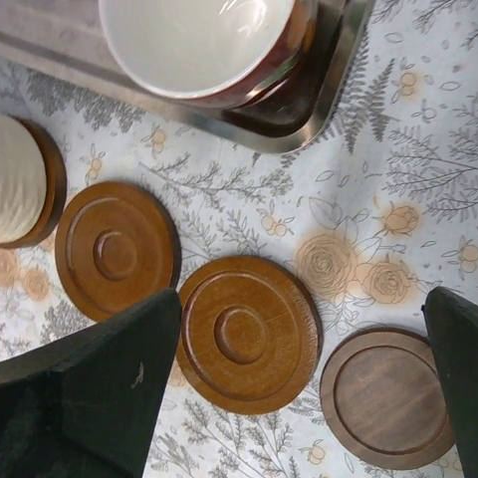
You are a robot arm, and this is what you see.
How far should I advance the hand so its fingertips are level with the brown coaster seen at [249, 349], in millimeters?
~53mm
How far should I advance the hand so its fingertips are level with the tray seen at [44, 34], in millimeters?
~263mm
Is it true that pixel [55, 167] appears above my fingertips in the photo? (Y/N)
Y
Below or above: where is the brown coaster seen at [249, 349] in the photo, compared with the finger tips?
Below
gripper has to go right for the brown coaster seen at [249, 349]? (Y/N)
N
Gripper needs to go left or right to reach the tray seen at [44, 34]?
Left
